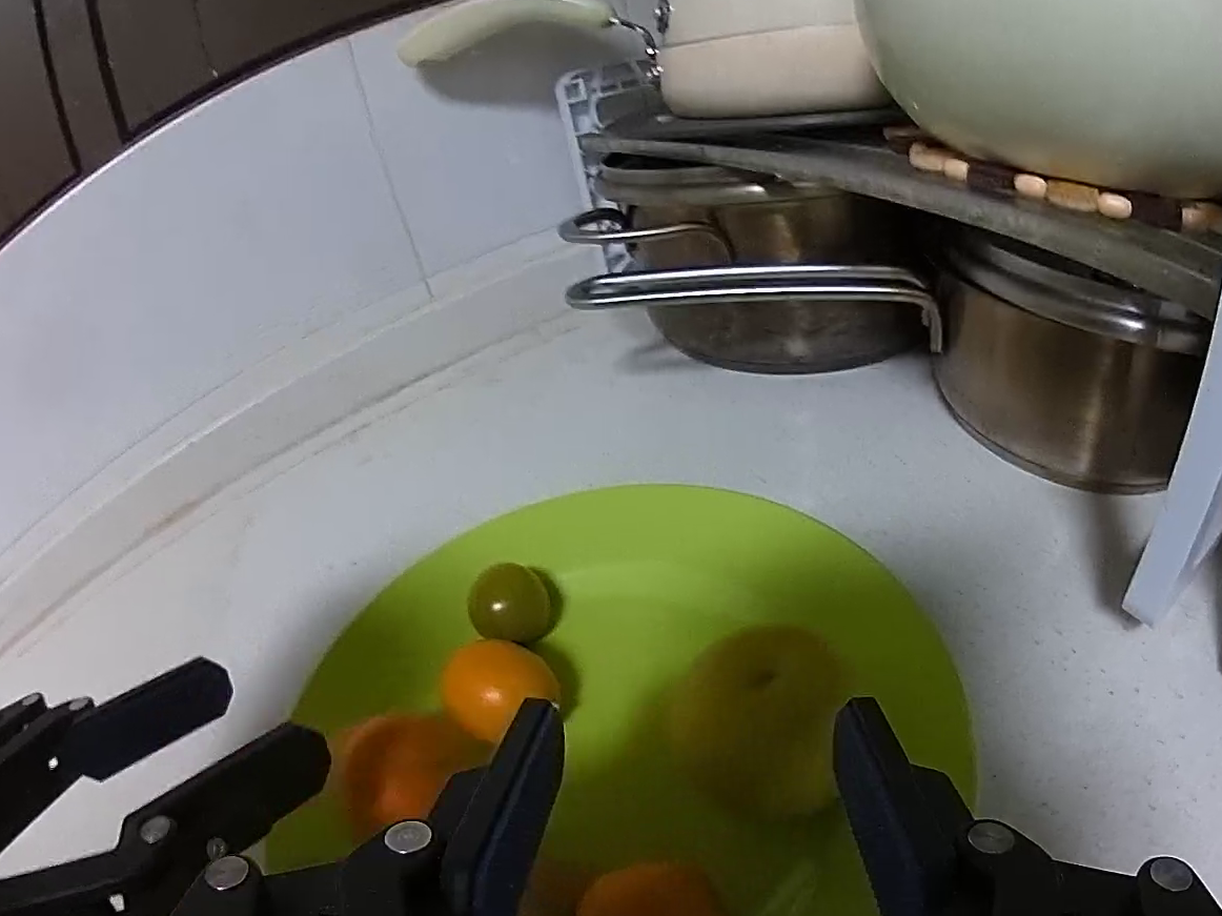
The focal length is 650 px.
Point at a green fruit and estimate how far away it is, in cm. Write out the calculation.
Pixel: (510, 604)
Endpoints: (468, 595), (552, 609)
Size in the image = √((552 - 468)² + (609 - 595)²) = 85 px
True size ≈ 2.9 cm
Distance = focal length · true size / size in the image = 650 · 2.9 / 85 = 22.2 cm
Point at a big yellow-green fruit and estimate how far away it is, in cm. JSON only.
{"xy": [750, 723], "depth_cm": 16.3}
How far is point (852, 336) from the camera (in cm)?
31.1
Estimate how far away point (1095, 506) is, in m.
0.231
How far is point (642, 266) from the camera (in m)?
0.318
